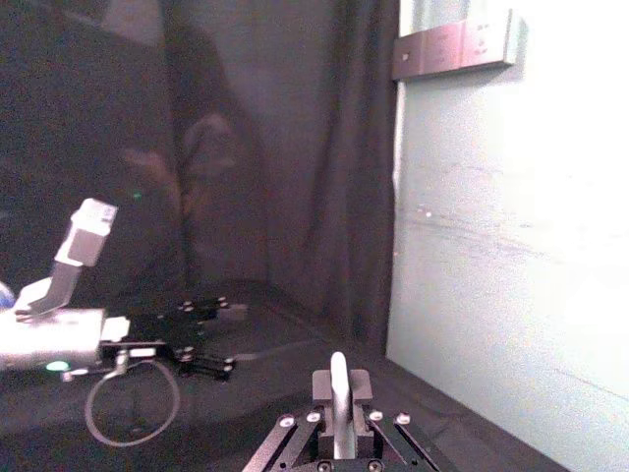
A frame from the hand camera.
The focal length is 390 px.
Q: Estimate the camera's range to point x=425, y=233. (Unit: centimeters) Round it. Return JSON.
A: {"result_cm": 88}
Q: What is the depth value of point x=380, y=186, in centimeters? Round it. Return JSON.
A: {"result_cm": 90}
Q: Can you tell how far point x=314, y=256 is from the camera, in centimeters? Round it. Return JSON.
A: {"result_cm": 94}
